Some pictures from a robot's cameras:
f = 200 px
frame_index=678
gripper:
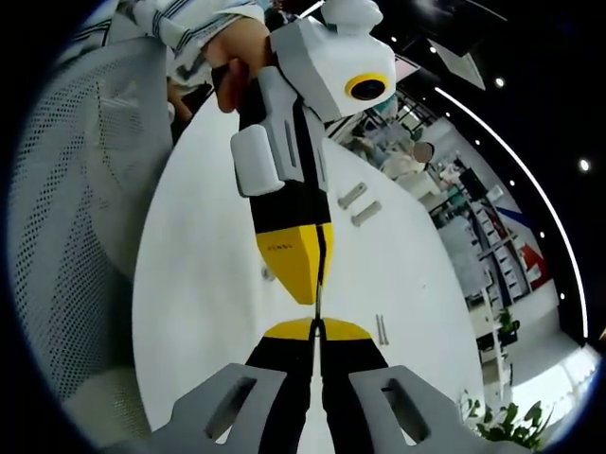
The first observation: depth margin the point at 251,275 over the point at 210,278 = 31 millimetres
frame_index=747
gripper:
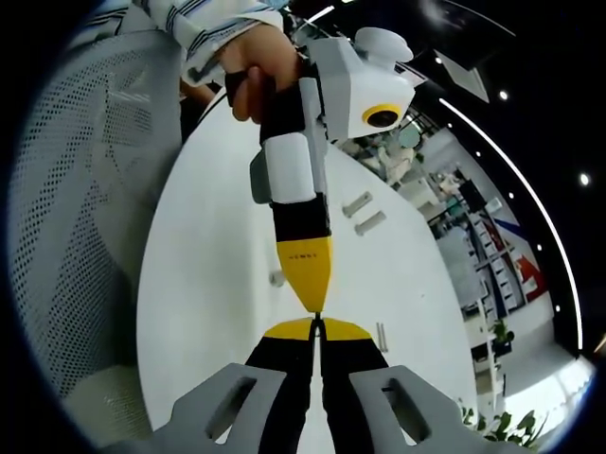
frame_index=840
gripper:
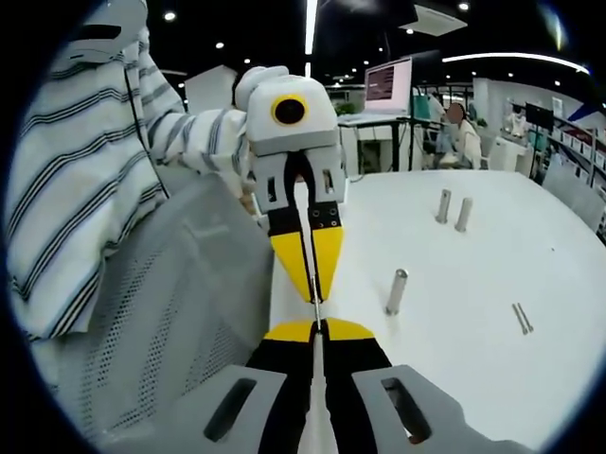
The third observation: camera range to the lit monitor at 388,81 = 589 millimetres
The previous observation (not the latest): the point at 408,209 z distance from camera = 851 millimetres
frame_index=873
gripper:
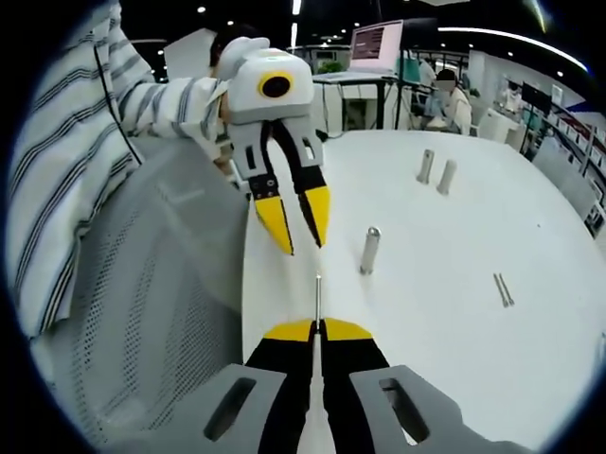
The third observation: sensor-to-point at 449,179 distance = 518 millimetres
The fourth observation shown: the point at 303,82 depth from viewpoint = 128 millimetres
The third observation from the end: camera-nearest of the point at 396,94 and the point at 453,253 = the point at 396,94
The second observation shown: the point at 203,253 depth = 175 millimetres
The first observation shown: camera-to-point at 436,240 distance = 834 millimetres
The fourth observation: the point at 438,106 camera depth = 1537 millimetres
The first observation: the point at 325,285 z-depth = 261 millimetres
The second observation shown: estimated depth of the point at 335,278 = 284 millimetres
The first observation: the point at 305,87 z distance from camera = 93 millimetres
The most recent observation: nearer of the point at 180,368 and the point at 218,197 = the point at 180,368
